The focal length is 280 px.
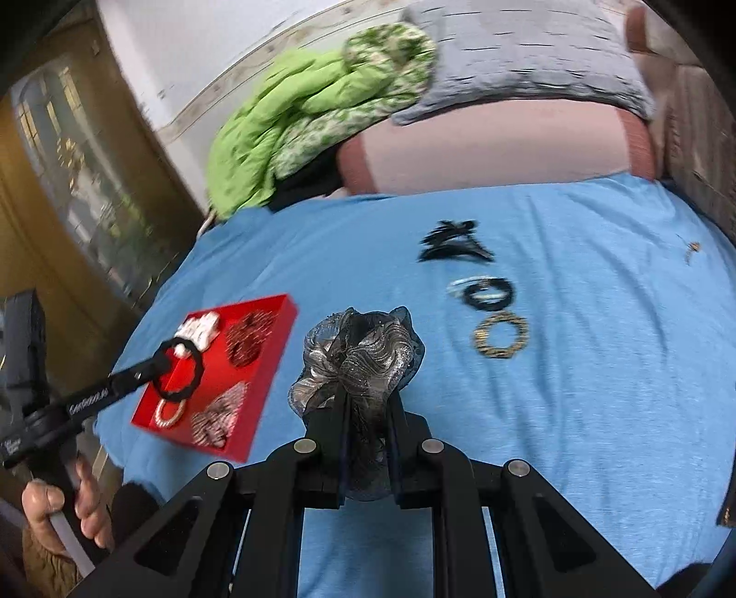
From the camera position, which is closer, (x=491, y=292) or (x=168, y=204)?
(x=491, y=292)

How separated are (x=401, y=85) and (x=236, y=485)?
67.8cm

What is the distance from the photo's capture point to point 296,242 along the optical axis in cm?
57.4

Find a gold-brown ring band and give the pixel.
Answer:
[502, 338]

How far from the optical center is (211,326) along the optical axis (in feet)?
1.341

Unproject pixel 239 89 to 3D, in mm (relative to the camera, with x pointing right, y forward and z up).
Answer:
(-461, 721, 847)

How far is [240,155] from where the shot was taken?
67.2cm

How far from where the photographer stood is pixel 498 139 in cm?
44.7

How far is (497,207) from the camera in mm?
428

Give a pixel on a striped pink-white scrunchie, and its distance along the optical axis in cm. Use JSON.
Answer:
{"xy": [219, 416], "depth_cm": 26.4}

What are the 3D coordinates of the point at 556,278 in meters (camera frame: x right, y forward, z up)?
(0.235, 0.284, 0.047)

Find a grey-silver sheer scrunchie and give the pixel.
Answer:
(357,354)

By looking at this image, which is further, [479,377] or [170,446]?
[170,446]

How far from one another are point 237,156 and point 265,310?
1.908 ft

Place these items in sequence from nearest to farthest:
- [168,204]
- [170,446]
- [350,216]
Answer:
[170,446] → [350,216] → [168,204]

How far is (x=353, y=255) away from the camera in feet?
1.525

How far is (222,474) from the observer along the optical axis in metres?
0.059

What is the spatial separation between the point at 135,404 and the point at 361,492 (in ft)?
1.704

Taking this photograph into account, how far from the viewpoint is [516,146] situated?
0.438m

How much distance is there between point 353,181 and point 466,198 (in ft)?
0.985
